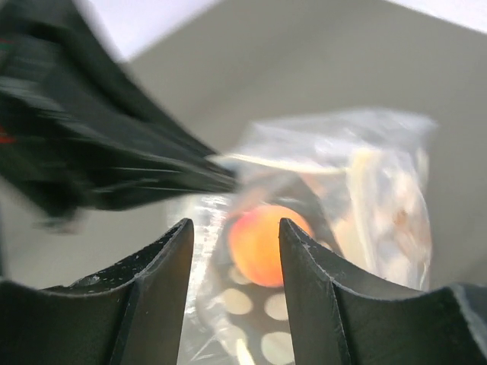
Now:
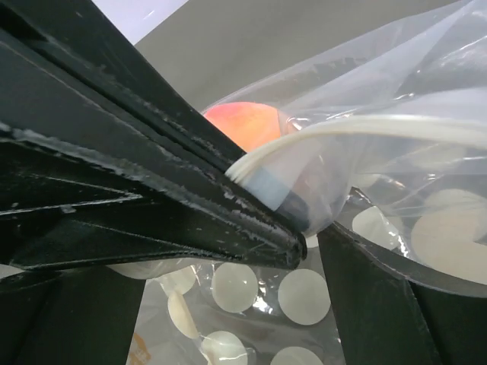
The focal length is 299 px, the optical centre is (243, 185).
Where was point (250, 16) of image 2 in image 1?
[223, 68]
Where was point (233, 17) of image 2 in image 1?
[210, 65]
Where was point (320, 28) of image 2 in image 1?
[275, 96]
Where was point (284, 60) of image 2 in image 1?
[248, 117]
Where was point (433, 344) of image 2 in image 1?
on the gripper
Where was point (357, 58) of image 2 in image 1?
[297, 126]
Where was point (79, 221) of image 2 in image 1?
moved
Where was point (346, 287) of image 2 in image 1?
on the gripper
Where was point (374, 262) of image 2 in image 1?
on the gripper
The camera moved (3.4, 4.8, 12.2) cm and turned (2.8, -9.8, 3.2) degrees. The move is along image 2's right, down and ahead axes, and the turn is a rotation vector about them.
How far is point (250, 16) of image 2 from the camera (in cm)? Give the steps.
In image 1: (223, 68)
Lens distortion: small
Without the rotation = (223, 68) rotated by (-2.8, 9.8, -3.2) degrees = (268, 84)
Parallax in y = 84 - 16 = 68 px
Pixels from centre = 84 - 185 = -101 px
Depth = (focal length * move down - pixels from centre * move ahead) / parallax = (299 * 4.8 - (-101) * 12.2) / 68 = (1435.2 - (-1232.2)) / 68 = 2667.4 / 68 = 39.2 cm
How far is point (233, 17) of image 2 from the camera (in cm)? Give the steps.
In image 1: (210, 65)
Lens distortion: small
Without the rotation = (210, 65) rotated by (-2.8, 9.8, -3.2) degrees = (255, 83)
Parallax in y = 83 - 17 = 66 px
Pixels from centre = 83 - 185 = -102 px
Depth = (focal length * move down - pixels from centre * move ahead) / parallax = (299 * 4.8 - (-102) * 12.2) / 66 = (1435.2 - (-1244.4)) / 66 = 2679.6 / 66 = 40.6 cm
